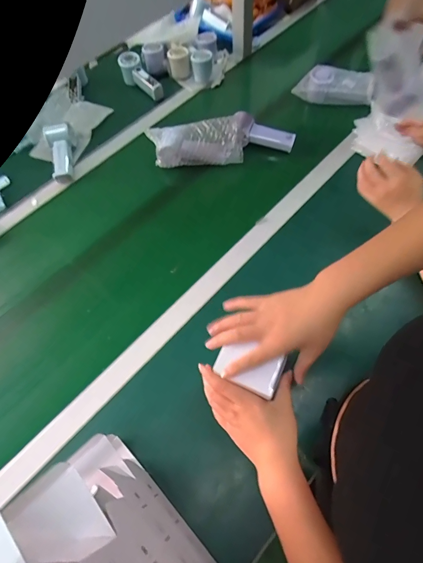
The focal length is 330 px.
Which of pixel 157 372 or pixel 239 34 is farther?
pixel 239 34

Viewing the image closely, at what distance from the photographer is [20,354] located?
0.541 m

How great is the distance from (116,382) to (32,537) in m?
0.265

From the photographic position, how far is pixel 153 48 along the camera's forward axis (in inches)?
36.03

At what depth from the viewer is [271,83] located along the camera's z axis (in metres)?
1.367

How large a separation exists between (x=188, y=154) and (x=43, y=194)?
344 mm

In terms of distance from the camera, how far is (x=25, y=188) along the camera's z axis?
765 millimetres

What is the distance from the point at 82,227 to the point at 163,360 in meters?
0.423

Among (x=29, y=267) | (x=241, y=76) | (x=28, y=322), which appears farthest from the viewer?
(x=241, y=76)

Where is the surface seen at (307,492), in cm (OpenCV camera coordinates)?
(9.5, 20.8, 32.1)

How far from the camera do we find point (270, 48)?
1.223 m

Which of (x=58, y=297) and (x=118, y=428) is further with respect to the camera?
(x=58, y=297)

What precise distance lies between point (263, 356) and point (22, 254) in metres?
0.631

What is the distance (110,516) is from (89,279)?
1.401 ft

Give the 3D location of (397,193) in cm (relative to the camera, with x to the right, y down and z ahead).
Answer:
(31.1, -14.8, 54.4)

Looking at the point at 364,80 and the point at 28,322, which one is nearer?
the point at 28,322

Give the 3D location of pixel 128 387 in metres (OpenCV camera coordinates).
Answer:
(-0.136, 0.174, 0.532)

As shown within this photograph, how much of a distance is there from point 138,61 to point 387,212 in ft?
2.518

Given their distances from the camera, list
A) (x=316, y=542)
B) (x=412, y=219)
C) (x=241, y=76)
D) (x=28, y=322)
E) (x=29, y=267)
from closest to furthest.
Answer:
(x=316, y=542) → (x=412, y=219) → (x=28, y=322) → (x=29, y=267) → (x=241, y=76)

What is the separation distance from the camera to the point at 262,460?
1.142 feet

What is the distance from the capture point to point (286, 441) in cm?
34.9

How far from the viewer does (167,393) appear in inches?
21.75

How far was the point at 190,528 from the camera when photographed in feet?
1.424
